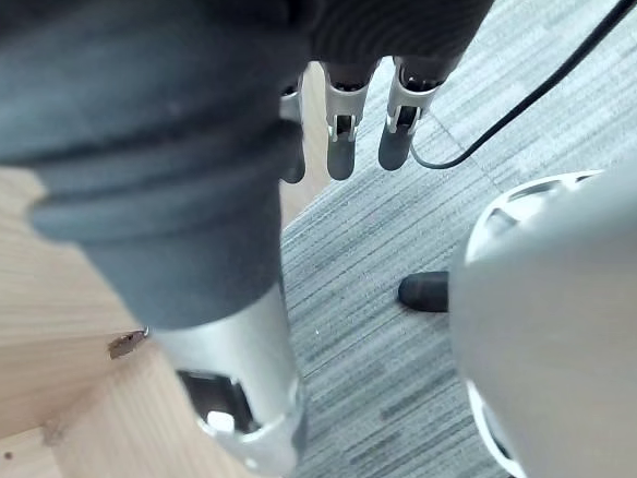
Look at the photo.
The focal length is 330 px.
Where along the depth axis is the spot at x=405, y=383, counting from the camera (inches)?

22.3 inches

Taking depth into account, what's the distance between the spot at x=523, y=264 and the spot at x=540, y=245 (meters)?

0.008 meters

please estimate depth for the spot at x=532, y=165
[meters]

0.589 meters

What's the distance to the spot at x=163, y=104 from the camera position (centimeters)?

4.1 centimeters

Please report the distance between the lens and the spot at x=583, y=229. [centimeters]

9.7 centimeters

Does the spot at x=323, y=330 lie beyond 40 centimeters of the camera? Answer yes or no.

yes

